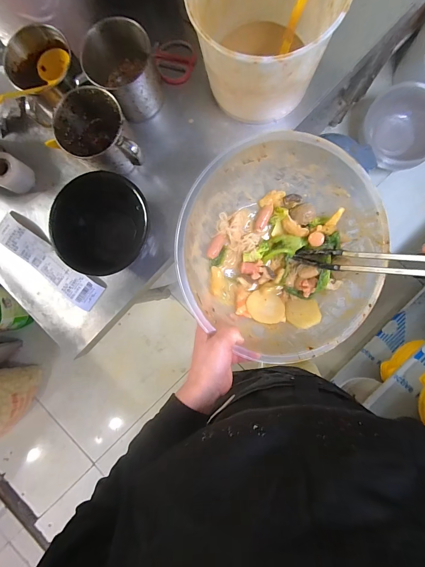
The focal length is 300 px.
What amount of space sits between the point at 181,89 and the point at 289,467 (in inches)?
23.84

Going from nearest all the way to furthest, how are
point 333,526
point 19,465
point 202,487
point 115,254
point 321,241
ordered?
point 333,526 → point 202,487 → point 321,241 → point 115,254 → point 19,465

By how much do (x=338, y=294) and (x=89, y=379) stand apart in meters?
1.26

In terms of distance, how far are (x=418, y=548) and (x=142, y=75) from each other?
617 mm

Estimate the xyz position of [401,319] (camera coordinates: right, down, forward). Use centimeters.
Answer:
(71.7, 13.6, 112.2)

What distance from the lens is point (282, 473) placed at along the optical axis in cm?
22.9

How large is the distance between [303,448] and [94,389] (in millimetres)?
1336

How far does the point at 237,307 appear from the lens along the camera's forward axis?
469mm

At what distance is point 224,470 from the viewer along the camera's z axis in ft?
0.77

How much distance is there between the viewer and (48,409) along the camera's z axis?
1366 mm

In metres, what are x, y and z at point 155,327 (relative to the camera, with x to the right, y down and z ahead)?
(-0.266, 0.203, 1.366)

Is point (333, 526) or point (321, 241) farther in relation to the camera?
point (321, 241)

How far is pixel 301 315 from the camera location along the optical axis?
0.47 m

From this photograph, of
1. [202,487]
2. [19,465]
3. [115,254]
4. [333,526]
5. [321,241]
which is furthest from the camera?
[19,465]

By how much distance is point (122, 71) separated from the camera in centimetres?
53.5

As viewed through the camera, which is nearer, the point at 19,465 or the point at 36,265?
the point at 36,265

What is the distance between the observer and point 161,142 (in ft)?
1.87

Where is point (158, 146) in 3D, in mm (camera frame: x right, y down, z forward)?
(-105, -266, 572)

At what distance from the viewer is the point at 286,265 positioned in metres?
0.48

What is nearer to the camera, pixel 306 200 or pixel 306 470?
pixel 306 470

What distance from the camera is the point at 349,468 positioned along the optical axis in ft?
0.74

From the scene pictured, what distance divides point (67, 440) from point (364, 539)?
153.5cm

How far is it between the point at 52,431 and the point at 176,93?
150.9 cm
